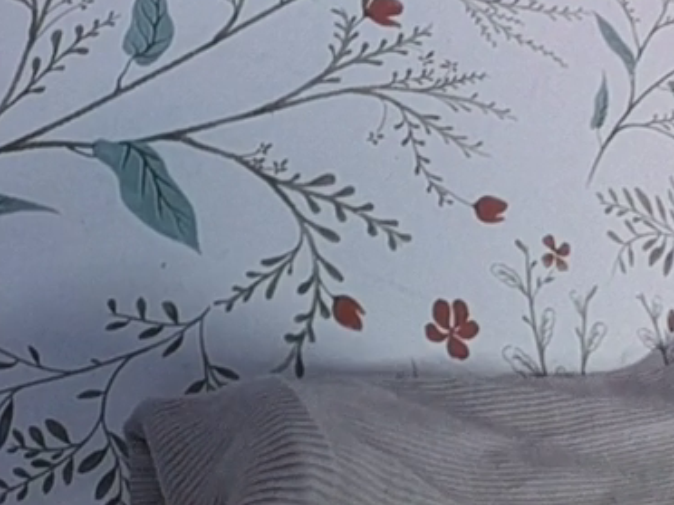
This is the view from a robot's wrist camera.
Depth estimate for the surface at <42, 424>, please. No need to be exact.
~13 cm
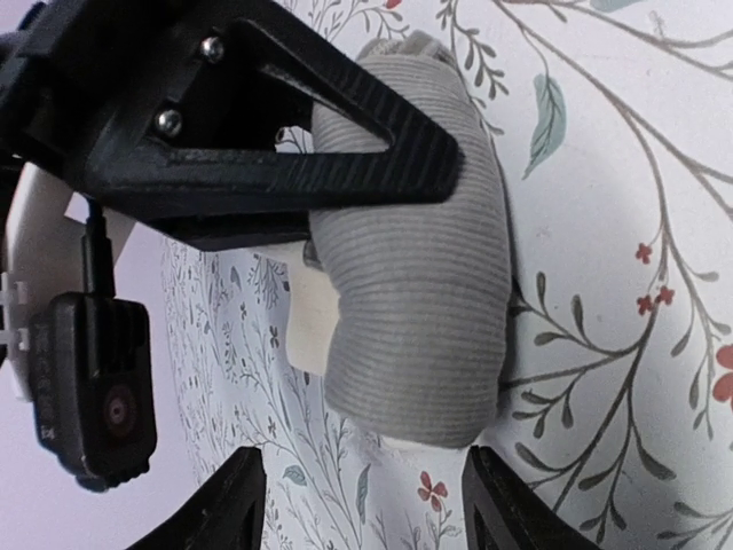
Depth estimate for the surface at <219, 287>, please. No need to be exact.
~31 cm
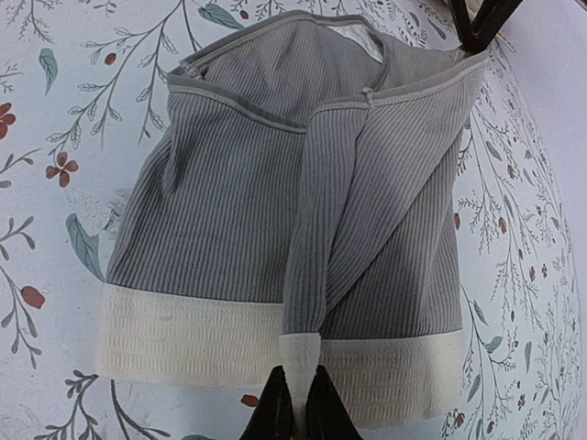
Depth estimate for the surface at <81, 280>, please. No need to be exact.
~10 cm
